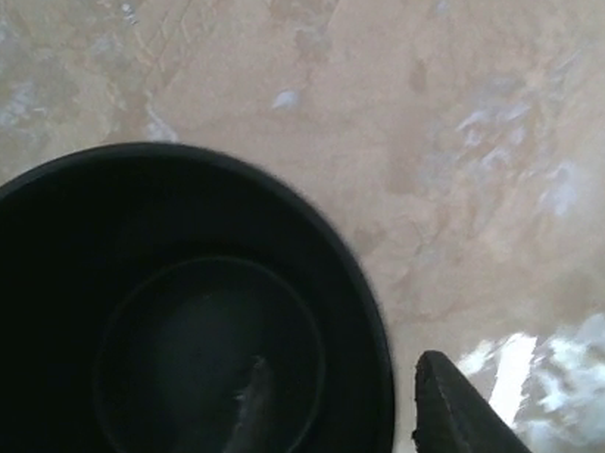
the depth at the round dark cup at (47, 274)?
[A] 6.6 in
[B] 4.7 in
B
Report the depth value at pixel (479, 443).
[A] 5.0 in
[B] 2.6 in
B
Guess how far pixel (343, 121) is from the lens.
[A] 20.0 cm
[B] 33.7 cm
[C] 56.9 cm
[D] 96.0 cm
A
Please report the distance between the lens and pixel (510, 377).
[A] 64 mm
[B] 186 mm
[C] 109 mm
B
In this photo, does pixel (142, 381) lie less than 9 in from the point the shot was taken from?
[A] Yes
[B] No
A
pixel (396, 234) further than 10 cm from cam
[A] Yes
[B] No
A
